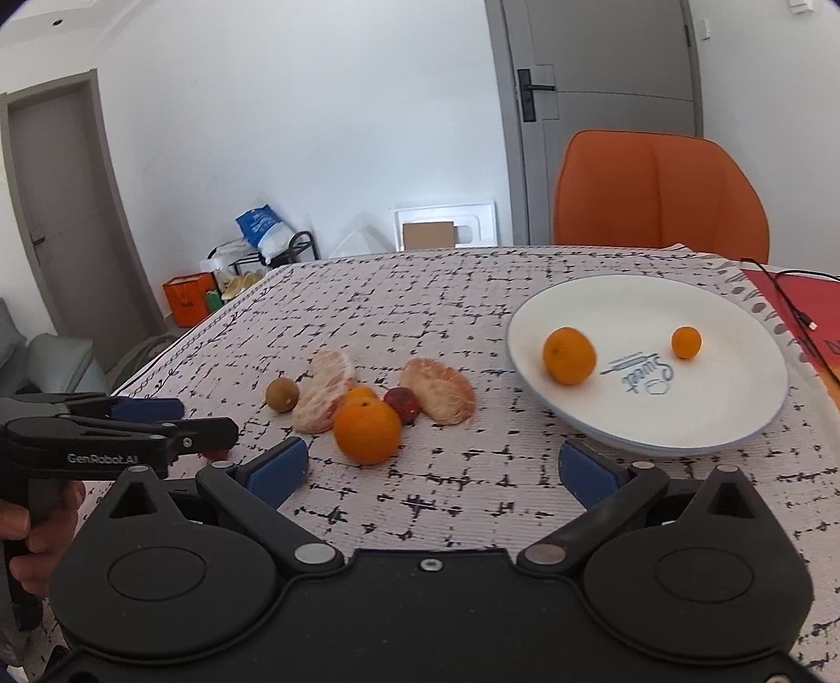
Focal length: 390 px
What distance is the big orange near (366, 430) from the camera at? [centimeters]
21.7 cm.
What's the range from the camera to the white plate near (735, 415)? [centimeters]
18.5 cm.
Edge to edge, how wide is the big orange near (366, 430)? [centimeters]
4.4 cm.
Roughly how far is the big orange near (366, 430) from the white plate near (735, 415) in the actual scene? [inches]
8.9 in.
